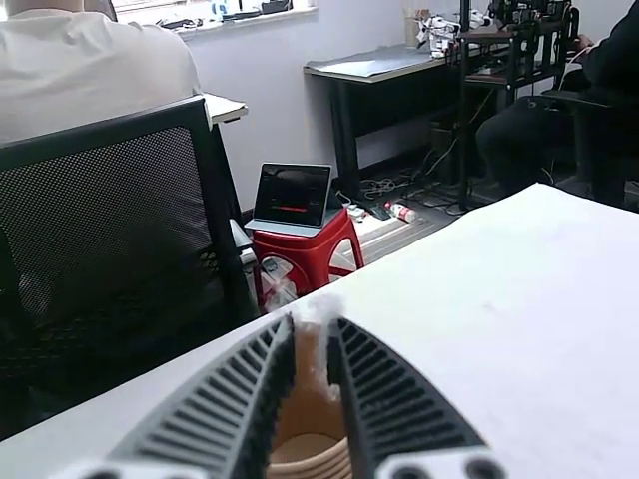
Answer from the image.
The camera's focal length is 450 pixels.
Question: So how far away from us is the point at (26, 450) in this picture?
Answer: The camera is separated from the point at (26, 450) by 40.4 cm.

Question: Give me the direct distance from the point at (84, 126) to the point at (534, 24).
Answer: The 3D distance between the point at (84, 126) and the point at (534, 24) comes to 171.5 cm.

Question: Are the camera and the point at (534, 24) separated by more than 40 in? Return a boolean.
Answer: true

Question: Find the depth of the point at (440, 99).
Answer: From where the picture was taken, the point at (440, 99) is about 244.3 cm away.

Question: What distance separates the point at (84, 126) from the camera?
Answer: Seen from the camera, the point at (84, 126) lies at a depth of 54.7 cm.

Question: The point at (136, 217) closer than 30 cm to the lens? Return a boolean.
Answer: false

